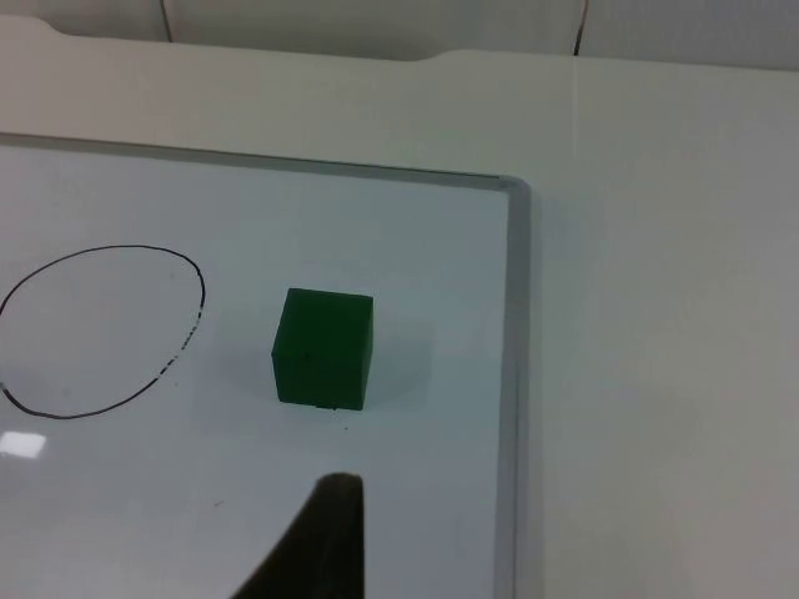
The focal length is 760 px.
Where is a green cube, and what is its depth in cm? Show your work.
Location: (322, 350)
Edges: (316, 406), (328, 292)
Size in pixels = sqrt((328 - 316)^2 + (406 - 292)^2) = 115 px
Physical size: about 6.7 cm
Distance = focal length * physical size / size in pixels = 760 * 6.7 / 115 = 44.3 cm
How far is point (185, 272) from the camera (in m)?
0.52
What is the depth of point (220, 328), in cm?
48.3
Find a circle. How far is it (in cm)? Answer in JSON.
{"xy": [101, 328], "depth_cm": 48.2}
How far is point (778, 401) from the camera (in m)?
0.46
